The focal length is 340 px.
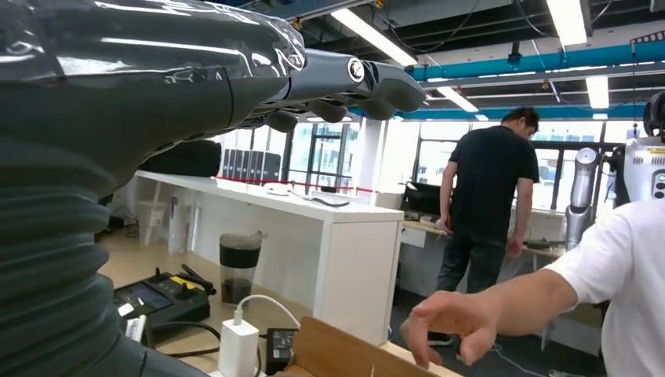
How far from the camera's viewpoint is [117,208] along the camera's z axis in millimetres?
1364

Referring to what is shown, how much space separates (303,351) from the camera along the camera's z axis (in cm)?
38.3
